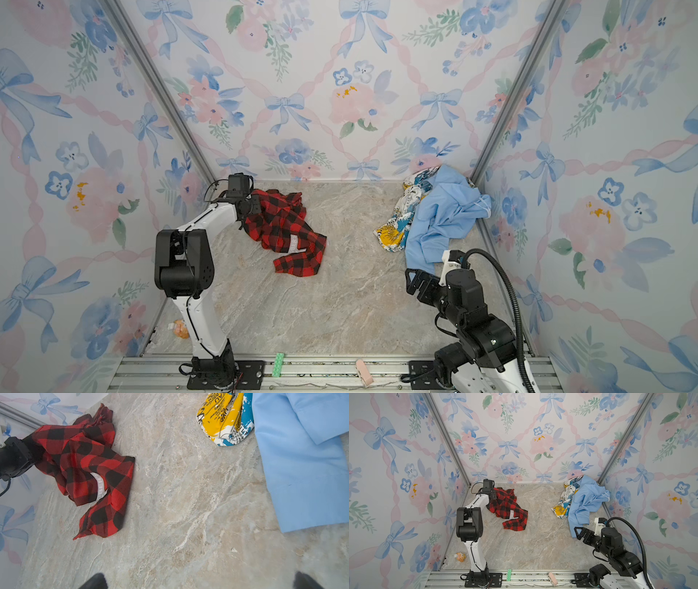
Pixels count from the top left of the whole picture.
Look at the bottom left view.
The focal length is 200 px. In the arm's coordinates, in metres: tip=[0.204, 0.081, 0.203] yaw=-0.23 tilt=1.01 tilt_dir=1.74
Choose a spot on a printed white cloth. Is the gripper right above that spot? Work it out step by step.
Printed white cloth: at (232, 397)
Spot straight below the gripper: (283, 572)
Error right in the picture: about -0.032 m
Error up in the picture: about 0.250 m
Picture right, in the arm's axes = (cos(yaw), sin(yaw)) = (cos(-0.23), sin(-0.23)) = (0.974, -0.228)
Picture up, in the arm's axes = (-sin(yaw), cos(yaw)) = (0.228, 0.974)
Move = error right * picture right + error up * picture up = -0.032 * (0.974, -0.228) + 0.250 * (0.228, 0.974) = (0.026, 0.251) m
Target = tip + move = (0.204, 0.081) + (0.026, 0.251) = (0.230, 0.332) m
Distance to move = sqrt(0.026^2 + 0.251^2) = 0.252 m
Lined up (within 0.02 m)? 0.252 >= 0.02, so no
